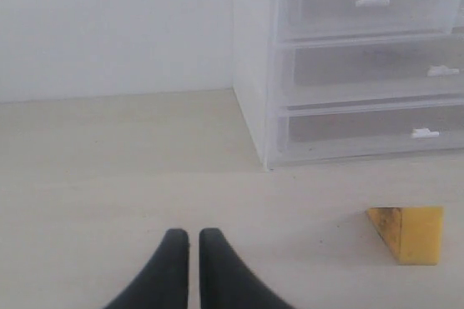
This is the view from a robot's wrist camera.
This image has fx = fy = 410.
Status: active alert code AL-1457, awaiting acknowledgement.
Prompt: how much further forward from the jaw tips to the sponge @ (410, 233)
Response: ~19.5 centimeters.

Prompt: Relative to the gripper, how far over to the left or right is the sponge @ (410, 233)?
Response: 17.3 centimeters to the right.

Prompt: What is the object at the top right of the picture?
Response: It is a pale cabinet with drawers that have small white handles.

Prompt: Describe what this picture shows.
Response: A dark two-fingered gripper points over a pale surface with a yellow-orange block on it and a white drawer unit standing against a wall behind.

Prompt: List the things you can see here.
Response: drawer unit, yellow-orange block, gripper fingers, pale surface, wall

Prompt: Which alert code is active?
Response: The active alert code is AL-1457.

